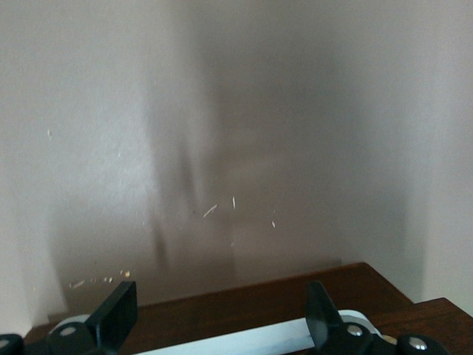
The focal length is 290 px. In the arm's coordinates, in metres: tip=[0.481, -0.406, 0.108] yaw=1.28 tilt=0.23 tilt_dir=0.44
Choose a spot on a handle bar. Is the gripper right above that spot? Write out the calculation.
Handle bar: pixel (244, 342)
Where the gripper would land: (209, 216)
Error right in the picture ~ 0.014 m
Error up in the picture ~ -0.046 m
Picture right, in the arm's axes = (cos(yaw), sin(yaw)) = (cos(1.28), sin(1.28)) = (0.287, 0.958)
Picture up, in the arm's axes = (-sin(yaw), cos(yaw)) = (-0.958, 0.287)
Move = error right * picture right + error up * picture up = 0.014 * (0.287, 0.958) + (-0.046) * (-0.958, 0.287) = (0.048, 0.000) m
Target = tip + move = (0.481, -0.406) + (0.048, 0.000) = (0.529, -0.406) m
Length of the move = sqrt(0.048**2 + 0.000**2) = 0.048 m
Lined up (within 0.02 m)? 0.048 >= 0.02, so no
